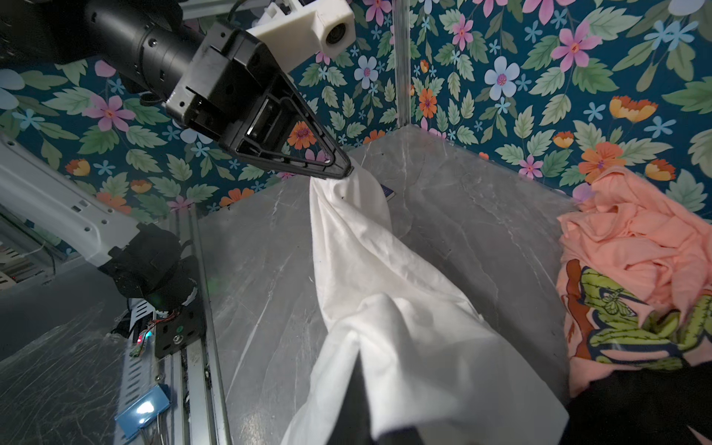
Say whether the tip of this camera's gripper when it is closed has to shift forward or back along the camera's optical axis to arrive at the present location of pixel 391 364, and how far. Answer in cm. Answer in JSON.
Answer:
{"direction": "back", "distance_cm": 2.1}

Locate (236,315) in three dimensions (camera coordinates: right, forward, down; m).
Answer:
(-0.238, 0.435, 0.166)

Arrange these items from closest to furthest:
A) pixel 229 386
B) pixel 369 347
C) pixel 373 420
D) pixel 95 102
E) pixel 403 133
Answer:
pixel 373 420 → pixel 369 347 → pixel 229 386 → pixel 95 102 → pixel 403 133

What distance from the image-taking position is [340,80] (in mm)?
765

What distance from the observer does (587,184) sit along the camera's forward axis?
0.527 meters

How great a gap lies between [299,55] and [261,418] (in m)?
0.399

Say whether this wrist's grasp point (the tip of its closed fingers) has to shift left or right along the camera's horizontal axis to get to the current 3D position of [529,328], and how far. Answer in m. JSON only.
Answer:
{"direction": "right", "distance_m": 0.229}

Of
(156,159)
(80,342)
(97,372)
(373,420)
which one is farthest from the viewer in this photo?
(156,159)

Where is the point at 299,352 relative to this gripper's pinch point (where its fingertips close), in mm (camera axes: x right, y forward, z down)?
(-109, 283, 146)

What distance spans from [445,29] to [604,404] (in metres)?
0.762

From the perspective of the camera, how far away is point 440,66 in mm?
723

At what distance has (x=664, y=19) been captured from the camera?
0.359 meters

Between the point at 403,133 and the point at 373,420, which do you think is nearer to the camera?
the point at 373,420

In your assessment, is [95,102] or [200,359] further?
[95,102]

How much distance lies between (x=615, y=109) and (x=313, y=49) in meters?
0.544

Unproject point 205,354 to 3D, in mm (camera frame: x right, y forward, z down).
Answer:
(-262, 391, 208)

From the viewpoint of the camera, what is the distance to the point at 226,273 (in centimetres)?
50.4

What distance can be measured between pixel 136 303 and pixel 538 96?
89.5 centimetres

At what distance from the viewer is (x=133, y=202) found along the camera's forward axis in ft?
2.032

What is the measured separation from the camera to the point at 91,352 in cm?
40.8

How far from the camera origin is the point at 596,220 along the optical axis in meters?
0.380

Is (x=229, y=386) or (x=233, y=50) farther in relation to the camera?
(x=229, y=386)

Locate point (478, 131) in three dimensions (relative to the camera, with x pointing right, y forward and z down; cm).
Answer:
(29.9, 70.2, -22.0)

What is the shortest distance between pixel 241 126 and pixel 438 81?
72.2cm

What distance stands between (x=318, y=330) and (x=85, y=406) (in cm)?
33.3

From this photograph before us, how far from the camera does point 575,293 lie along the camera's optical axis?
0.356m

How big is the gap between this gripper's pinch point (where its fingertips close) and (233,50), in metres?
0.174
